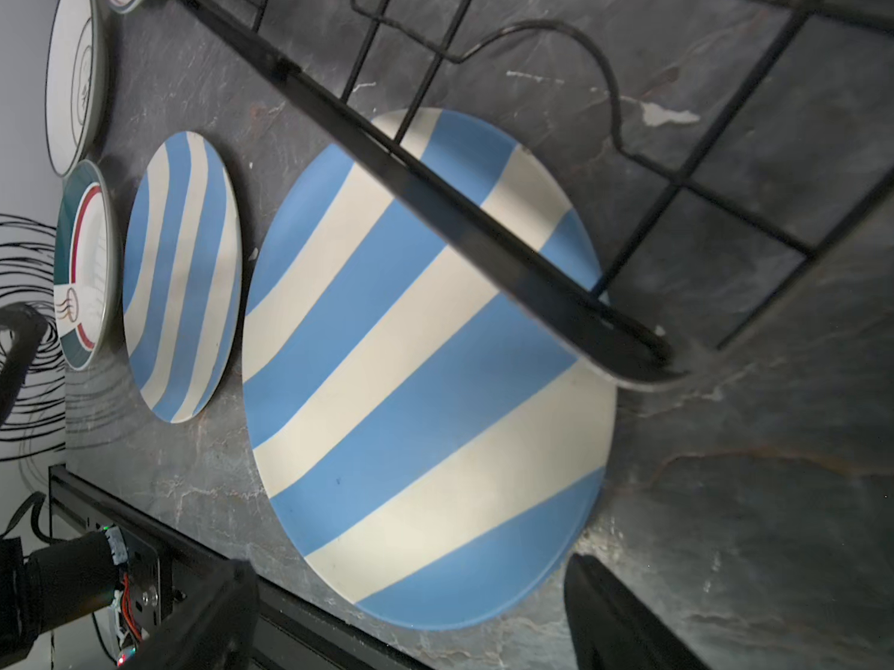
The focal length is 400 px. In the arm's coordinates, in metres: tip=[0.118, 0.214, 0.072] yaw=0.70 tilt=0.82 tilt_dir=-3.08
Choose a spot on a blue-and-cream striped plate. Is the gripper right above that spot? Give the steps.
Blue-and-cream striped plate: pixel (426, 395)
Going straight down, the gripper lands at: (523, 496)
Error right in the image ≈ -0.044 m
Error up in the image ≈ 0.030 m
Image right, in the arm's axes = (cos(yaw), sin(yaw)) = (cos(0.70), sin(0.70)) = (0.765, 0.644)
Image up, in the arm's axes = (-sin(yaw), cos(yaw)) = (-0.644, 0.765)
Move = error right · image right + error up · image up = -0.044 · (0.765, 0.644) + 0.030 · (-0.644, 0.765) = (-0.053, -0.005) m
Target = tip + move = (0.118, 0.214) + (-0.053, -0.005) = (0.065, 0.209) m
Length of the move = √((-0.053)² + (-0.005)²) = 0.053 m
Lined up (within 0.02 m)? 0.053 ≥ 0.02, so no
